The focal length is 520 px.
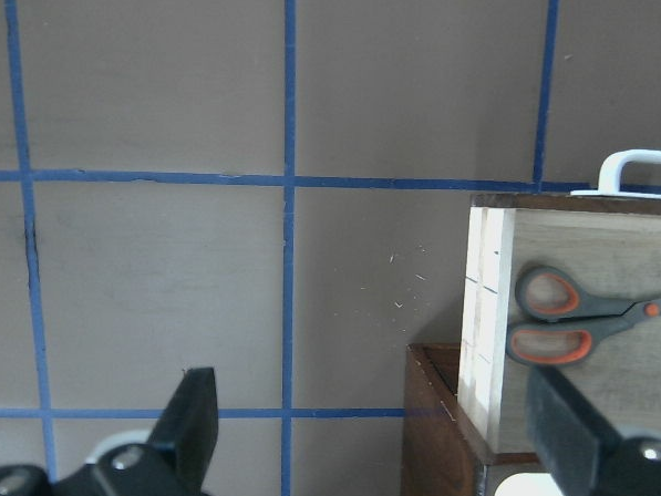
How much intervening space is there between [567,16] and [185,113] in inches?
14.23

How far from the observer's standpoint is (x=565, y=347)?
393mm

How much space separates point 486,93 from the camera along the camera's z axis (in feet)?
1.579

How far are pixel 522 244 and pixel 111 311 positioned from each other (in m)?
0.378

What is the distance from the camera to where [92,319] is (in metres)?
0.500

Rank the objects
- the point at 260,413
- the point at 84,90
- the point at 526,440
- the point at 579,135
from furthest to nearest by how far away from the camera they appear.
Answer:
1. the point at 260,413
2. the point at 579,135
3. the point at 84,90
4. the point at 526,440

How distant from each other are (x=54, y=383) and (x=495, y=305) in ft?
1.401

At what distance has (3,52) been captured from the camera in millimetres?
451

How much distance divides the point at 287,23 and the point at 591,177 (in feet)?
1.064

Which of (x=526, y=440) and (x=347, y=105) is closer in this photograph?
(x=526, y=440)

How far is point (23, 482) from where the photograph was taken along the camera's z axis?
0.091 metres

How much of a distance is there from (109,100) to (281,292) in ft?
0.774

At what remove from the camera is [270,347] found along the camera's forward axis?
0.516 meters

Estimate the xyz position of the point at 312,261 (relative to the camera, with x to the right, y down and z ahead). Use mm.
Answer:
(-17, 13, 502)

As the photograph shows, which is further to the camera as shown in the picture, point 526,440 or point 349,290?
point 349,290

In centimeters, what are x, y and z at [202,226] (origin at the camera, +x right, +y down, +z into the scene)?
(-12.1, -2.0, 49.0)

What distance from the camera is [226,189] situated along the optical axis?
1.589 feet

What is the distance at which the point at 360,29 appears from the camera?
464 millimetres

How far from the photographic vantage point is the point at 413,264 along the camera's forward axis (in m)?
0.508

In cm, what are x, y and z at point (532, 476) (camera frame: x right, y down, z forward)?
(12.3, 14.0, 31.5)

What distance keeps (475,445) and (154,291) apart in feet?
1.056

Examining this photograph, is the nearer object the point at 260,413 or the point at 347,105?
the point at 347,105

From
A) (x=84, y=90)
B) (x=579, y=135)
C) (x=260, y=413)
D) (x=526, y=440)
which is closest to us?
(x=526, y=440)
